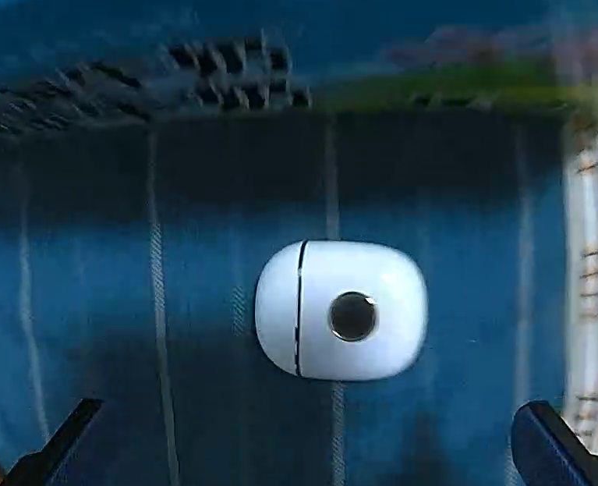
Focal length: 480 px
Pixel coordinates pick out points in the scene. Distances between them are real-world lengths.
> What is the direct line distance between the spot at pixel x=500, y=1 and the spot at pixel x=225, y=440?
0.163 meters or so.
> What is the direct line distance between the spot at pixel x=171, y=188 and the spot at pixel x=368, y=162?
0.070 meters or so.
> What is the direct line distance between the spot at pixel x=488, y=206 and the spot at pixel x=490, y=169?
0.012 meters or so.
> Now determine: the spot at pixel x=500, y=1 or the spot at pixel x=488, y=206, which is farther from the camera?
the spot at pixel x=488, y=206
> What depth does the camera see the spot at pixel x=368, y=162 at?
The camera is 0.157 meters from the spot at pixel x=368, y=162.
